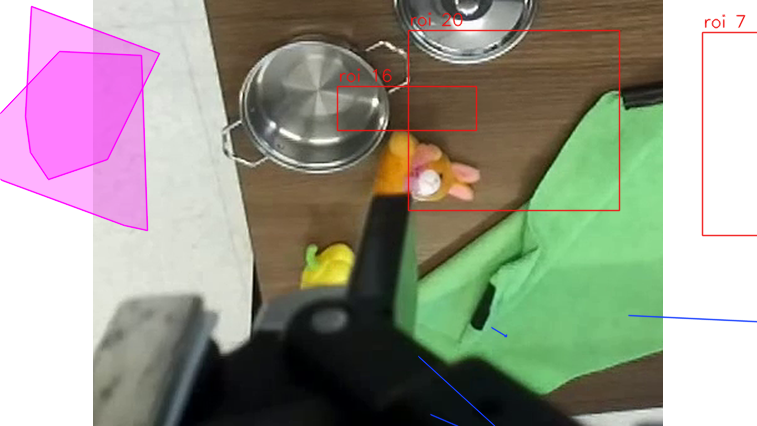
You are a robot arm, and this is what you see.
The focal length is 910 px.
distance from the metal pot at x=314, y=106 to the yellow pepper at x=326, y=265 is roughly thirteen centimetres
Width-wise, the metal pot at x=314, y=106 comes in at eleven centimetres.
